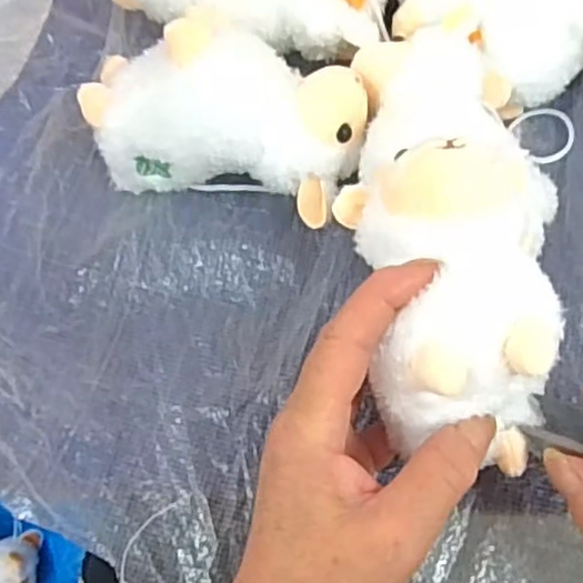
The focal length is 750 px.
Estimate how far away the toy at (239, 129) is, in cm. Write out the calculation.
Endpoints: (77, 89), (362, 145)
Actual size ≈ 12.9 cm
Size in pixels = √((362 - 77)² + (145 - 89)²) = 290 px
Distance = focal length · actual size / size in pixels = 750 · 12.9 / 290 = 33.4 cm
